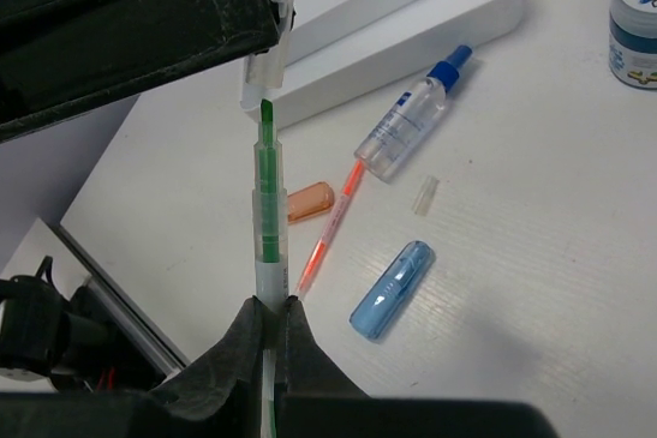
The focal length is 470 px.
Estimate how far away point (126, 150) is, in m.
0.648
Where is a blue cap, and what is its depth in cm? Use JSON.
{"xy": [446, 71], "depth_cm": 38.6}
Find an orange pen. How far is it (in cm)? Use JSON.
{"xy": [336, 215], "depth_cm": 41.4}
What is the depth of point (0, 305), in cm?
40.3
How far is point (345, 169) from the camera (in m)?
0.435
